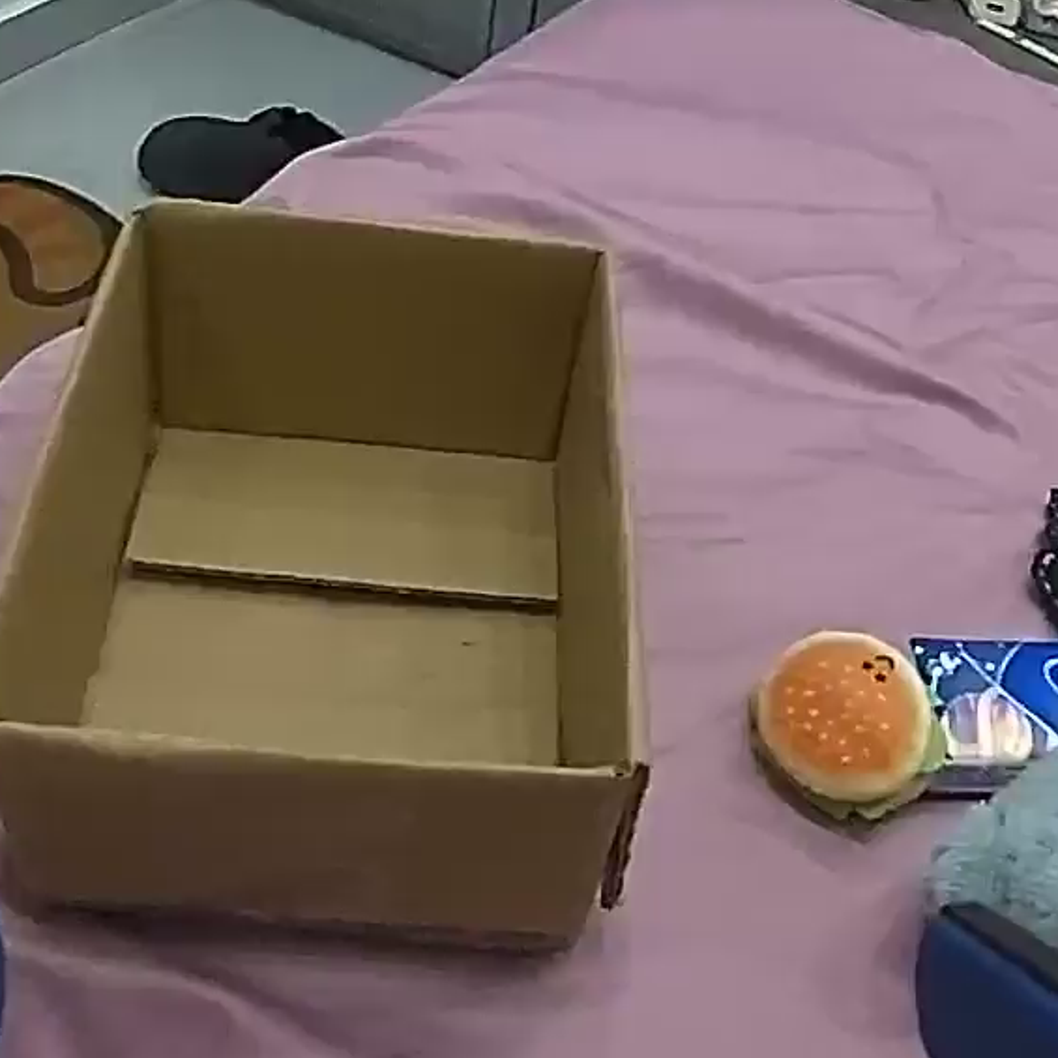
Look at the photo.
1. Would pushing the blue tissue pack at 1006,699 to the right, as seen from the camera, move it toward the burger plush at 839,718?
no
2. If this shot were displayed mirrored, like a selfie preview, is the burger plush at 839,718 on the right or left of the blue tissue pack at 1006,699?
right
